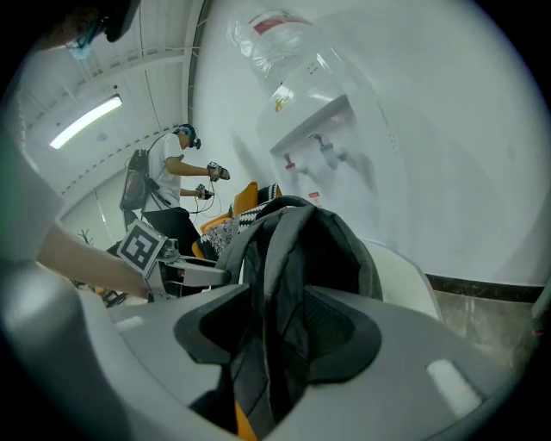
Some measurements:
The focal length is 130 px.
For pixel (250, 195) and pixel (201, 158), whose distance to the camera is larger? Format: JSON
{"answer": "pixel (201, 158)"}

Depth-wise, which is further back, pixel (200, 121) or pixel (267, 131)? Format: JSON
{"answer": "pixel (200, 121)"}

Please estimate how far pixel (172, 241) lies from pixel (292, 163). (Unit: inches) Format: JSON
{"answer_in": 12.1}

